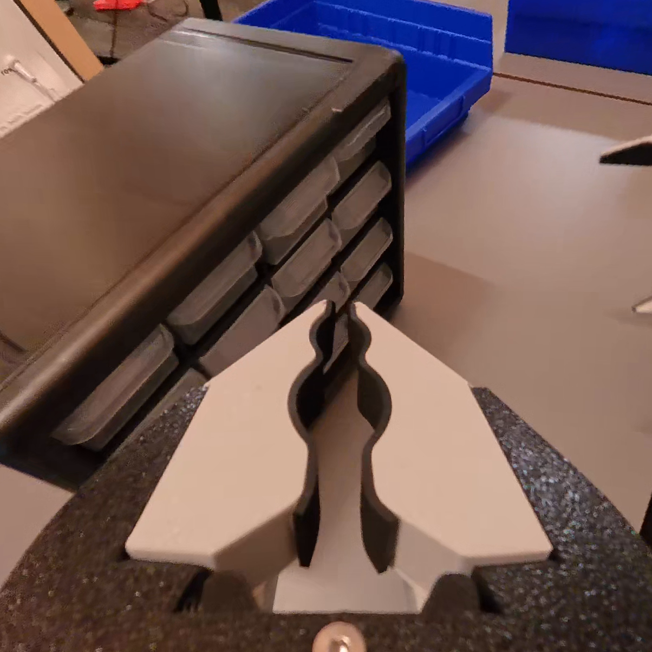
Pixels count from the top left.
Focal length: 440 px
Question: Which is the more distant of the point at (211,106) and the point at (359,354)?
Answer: point at (211,106)

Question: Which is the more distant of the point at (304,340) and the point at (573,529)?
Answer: point at (304,340)

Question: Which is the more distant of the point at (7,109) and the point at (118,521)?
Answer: point at (7,109)

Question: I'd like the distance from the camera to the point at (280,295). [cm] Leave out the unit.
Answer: 24.9

